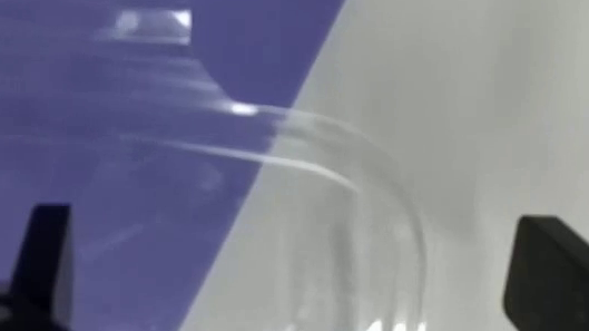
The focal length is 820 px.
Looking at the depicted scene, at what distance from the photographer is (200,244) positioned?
0.631 ft

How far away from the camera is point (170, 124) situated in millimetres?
185

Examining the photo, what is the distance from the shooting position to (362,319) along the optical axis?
0.199 meters

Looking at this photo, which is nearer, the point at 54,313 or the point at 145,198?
the point at 54,313

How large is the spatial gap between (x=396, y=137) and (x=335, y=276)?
0.116 ft

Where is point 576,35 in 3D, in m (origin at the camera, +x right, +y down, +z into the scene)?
(0.058, -0.028, 0.187)

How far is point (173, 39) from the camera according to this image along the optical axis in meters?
0.181

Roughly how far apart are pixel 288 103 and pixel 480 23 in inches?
1.72

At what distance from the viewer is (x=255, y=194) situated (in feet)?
0.625

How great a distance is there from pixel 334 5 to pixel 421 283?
67mm

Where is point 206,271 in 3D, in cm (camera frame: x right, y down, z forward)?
(-2.1, 2.5, 19.4)

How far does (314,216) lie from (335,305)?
0.022 meters

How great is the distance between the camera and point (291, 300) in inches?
7.76

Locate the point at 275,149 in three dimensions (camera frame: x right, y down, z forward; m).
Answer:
(-0.005, -0.004, 0.188)

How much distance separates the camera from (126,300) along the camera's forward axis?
195 millimetres

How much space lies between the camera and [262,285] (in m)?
0.196

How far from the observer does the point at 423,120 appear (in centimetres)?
18.9

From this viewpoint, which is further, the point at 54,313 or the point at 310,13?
the point at 310,13

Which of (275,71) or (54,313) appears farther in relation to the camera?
(275,71)
